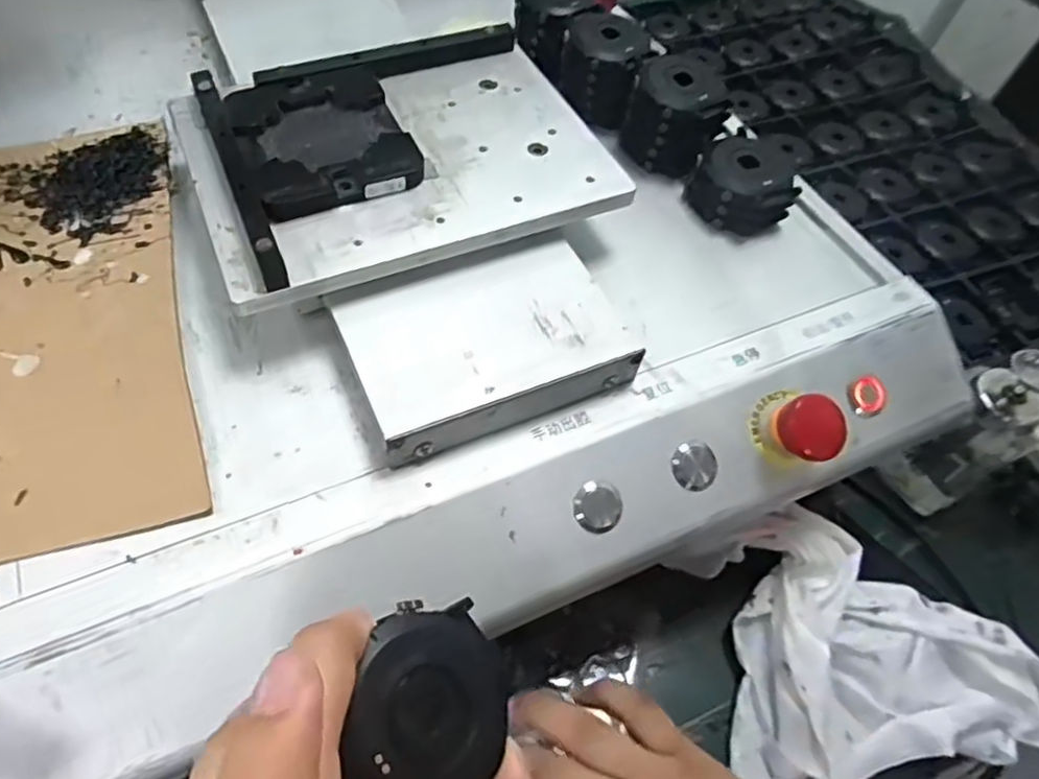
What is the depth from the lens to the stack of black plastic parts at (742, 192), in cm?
38.2
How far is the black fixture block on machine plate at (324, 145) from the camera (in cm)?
34.6
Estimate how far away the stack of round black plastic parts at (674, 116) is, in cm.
40.1
